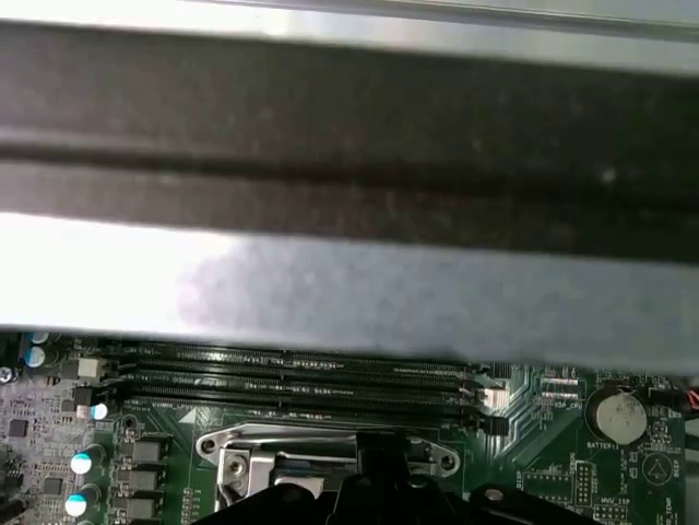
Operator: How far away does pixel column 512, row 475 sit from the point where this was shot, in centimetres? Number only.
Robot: 17.0
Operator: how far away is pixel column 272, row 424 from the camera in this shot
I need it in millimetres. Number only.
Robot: 169
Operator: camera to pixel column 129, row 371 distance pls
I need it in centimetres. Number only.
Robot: 16.6
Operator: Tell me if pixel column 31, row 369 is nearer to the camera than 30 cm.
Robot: yes
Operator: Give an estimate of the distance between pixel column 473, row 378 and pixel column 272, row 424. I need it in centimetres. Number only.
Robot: 8.1
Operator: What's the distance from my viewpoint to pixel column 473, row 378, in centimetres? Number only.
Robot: 16.8
